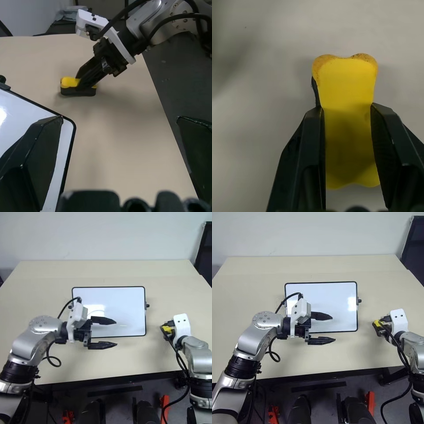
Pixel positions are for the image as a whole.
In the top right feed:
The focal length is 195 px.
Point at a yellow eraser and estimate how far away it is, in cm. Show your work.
Position in the image: (346, 87)
Edges: (344, 58), (348, 184)
Apparent size = √((348 − 344)² + (184 − 58)²) = 126 px
True size ≈ 6.1 cm
Depth = focal length × true size ÷ apparent size = 195 × 6.1 ÷ 126 = 9.4 cm
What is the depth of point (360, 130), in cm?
9.5
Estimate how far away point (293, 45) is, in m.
0.130
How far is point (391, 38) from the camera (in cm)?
14.0
